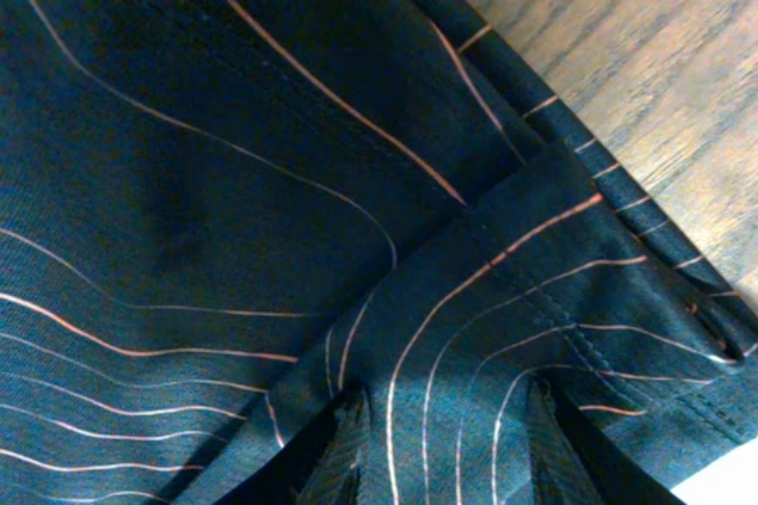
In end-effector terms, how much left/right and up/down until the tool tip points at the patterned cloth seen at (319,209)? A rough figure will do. Left: 0.02 metres, up: 0.04 metres
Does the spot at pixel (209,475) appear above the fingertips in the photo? No
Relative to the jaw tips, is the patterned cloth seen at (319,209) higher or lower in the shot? Higher
